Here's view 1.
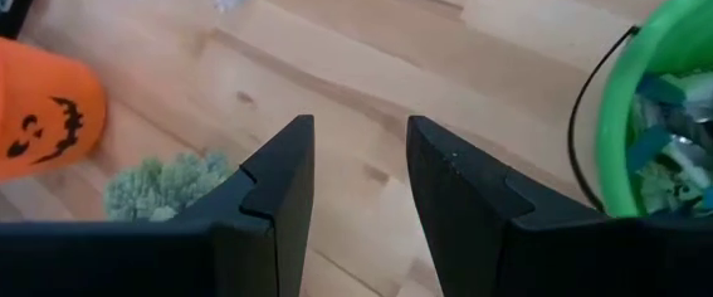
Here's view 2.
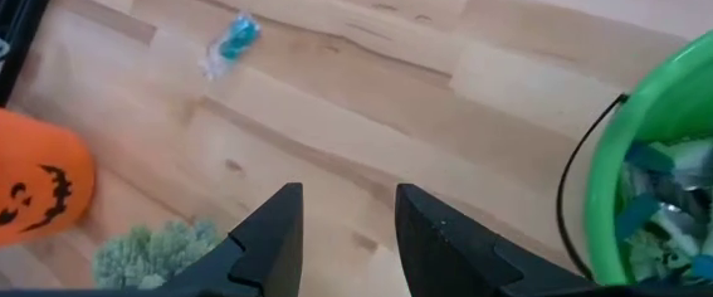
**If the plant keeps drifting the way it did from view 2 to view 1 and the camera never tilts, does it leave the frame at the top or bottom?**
top

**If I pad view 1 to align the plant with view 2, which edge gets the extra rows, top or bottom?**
top

